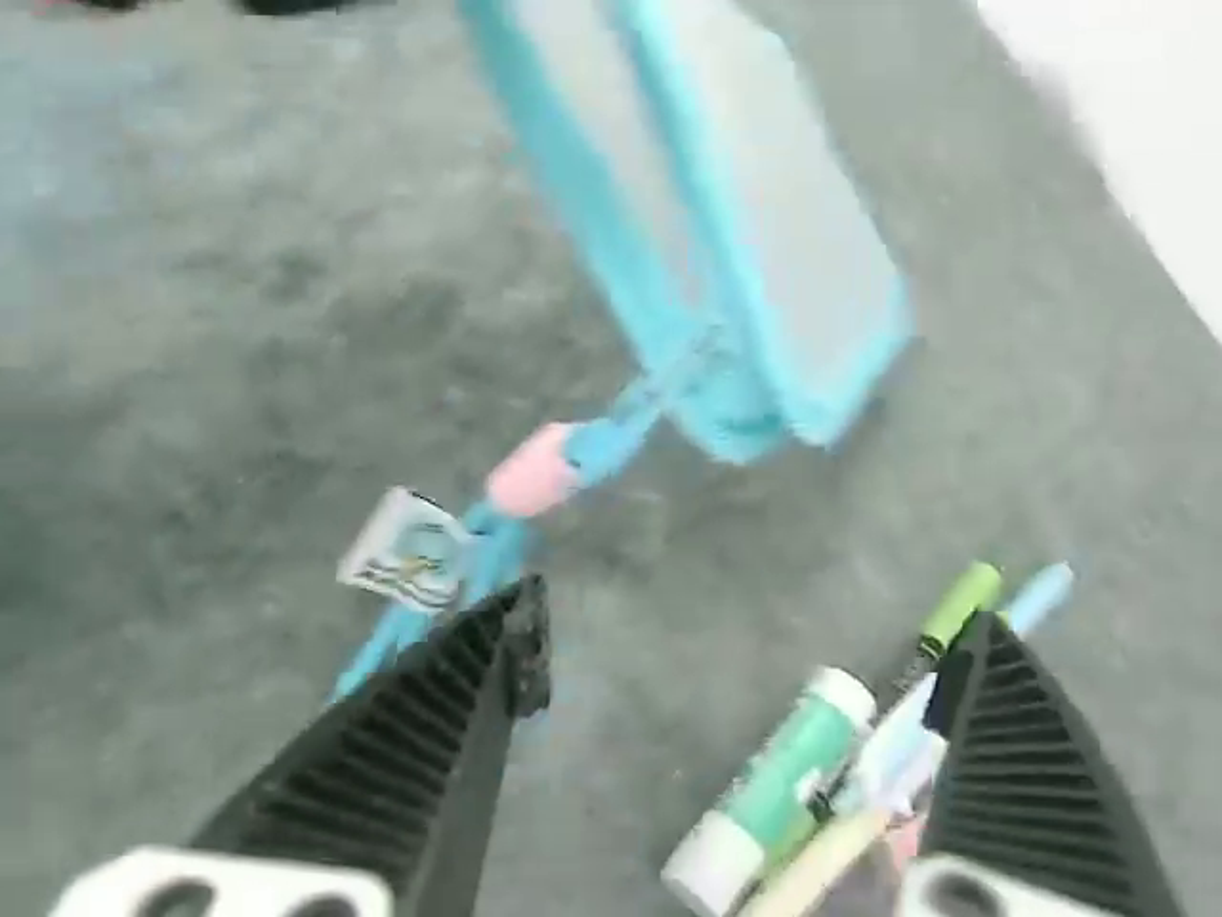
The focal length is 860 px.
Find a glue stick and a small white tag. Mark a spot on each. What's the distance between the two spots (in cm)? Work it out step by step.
Glue stick: at (718, 860), depth ≈ 23.7 cm
Small white tag: at (409, 553), depth ≈ 24.7 cm
Offset across the image ≈ 12.1 cm
Depth offset = 24.7 - 23.7 = 1.0 cm
Straight-line distance = √(offset across the image² + depth offset²) = √(12.1² + 1.0²) = 12.1 cm
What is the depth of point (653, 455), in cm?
28.8
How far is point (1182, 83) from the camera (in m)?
0.404
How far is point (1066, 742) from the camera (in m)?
0.094
